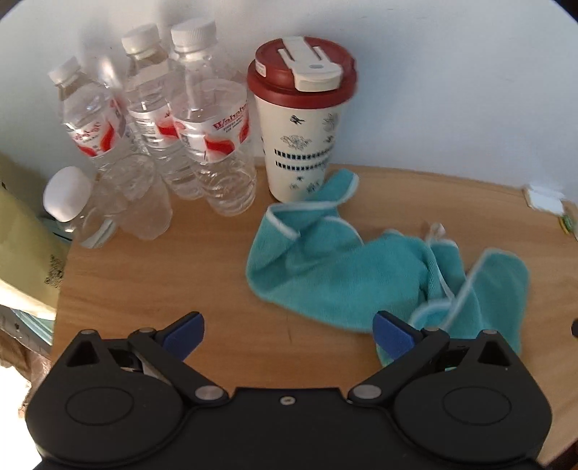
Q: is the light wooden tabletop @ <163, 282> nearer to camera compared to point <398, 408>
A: no
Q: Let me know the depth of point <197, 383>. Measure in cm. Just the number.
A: 6.0
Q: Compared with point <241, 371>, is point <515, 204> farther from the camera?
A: yes
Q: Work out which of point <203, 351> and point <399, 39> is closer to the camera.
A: point <399, 39>
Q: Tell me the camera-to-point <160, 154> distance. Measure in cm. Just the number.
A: 24.8
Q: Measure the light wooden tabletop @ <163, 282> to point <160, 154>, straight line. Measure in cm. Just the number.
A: 14.2
